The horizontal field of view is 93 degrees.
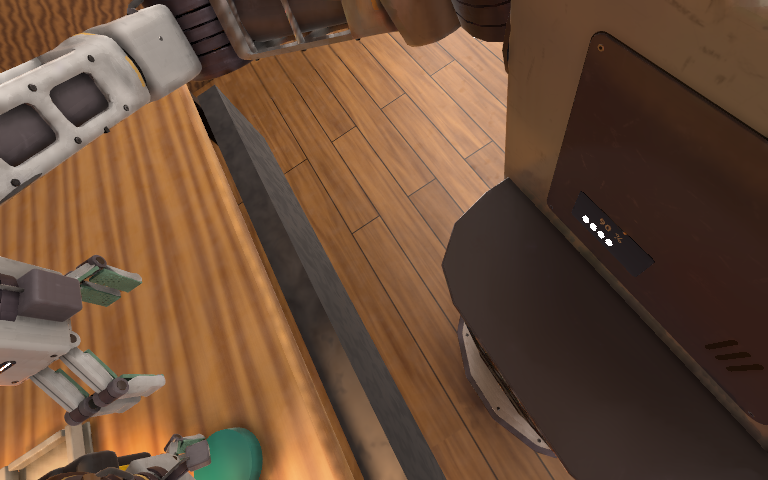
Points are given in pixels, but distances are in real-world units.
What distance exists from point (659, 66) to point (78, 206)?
3.748 feet

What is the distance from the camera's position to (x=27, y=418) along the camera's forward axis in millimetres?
709

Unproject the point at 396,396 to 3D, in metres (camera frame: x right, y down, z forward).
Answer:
(0.026, 0.332, 0.776)

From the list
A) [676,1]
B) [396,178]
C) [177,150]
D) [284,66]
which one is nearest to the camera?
[676,1]

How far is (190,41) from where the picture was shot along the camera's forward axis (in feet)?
1.348

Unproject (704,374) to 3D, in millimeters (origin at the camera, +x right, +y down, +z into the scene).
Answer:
(238, 100, 271)

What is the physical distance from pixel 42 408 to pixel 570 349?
93.9 cm

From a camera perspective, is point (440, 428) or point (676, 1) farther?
point (440, 428)

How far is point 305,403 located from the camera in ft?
1.889

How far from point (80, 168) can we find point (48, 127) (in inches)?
33.11

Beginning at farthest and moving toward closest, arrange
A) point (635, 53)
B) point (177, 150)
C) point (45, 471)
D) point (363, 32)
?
point (177, 150)
point (45, 471)
point (363, 32)
point (635, 53)

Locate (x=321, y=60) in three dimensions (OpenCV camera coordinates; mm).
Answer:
(-336, -966, 1969)

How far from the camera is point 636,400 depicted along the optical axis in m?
0.289

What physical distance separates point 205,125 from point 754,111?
1.326m

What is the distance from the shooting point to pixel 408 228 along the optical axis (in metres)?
1.469

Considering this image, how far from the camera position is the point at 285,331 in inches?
25.44

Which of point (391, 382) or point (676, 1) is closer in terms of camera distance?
point (676, 1)

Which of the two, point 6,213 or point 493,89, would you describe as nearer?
point 6,213

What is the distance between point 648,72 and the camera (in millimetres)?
161

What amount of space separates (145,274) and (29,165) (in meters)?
0.549

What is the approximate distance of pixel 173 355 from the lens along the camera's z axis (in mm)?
672

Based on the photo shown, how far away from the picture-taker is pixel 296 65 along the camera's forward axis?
200.9 centimetres

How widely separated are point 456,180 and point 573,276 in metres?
1.193
